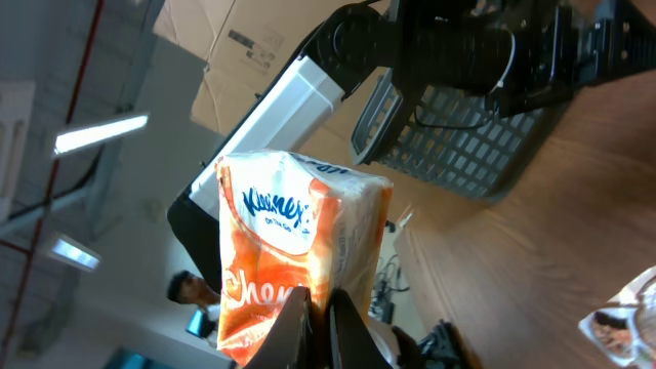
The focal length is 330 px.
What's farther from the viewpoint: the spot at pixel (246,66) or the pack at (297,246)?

the spot at pixel (246,66)

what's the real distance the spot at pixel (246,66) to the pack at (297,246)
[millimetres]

903 mm

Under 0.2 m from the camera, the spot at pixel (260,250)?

yes

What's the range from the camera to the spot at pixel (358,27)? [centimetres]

27.2 cm

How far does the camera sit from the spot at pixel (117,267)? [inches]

171.3 in

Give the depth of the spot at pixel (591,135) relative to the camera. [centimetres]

49.2 cm

